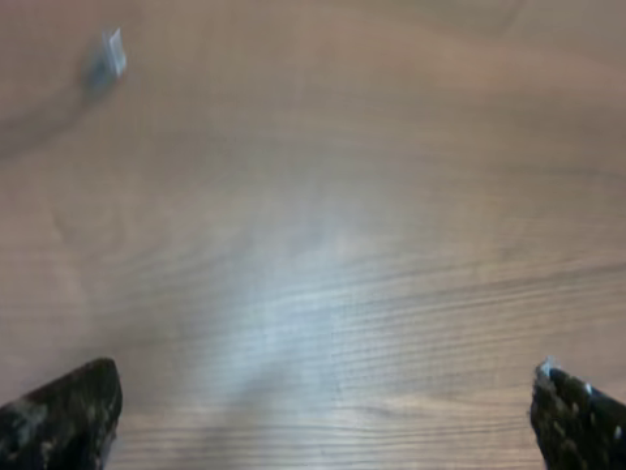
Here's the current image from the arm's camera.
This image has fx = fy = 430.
> Tell me the distance between the blurred silvery plug located at (110, 55) and point (76, 277). Measure in centimeters. Digits only.
18.9
> what depth is the blurred silvery plug located at (110, 55) at
Measure in centimeters. Digits only.
35.9
> So how far is point (264, 191) from point (483, 345) (centimeters)? Digits only.
22.3
> how about point (76, 277), is it farther than 40 cm from the camera
Answer yes or no.
No
> How far away from the viewer does point (240, 140) sit (centimeters)? Digits only.
36.1
> Let me know the depth of point (483, 345). Measure in centimeters. Digits only.
34.7
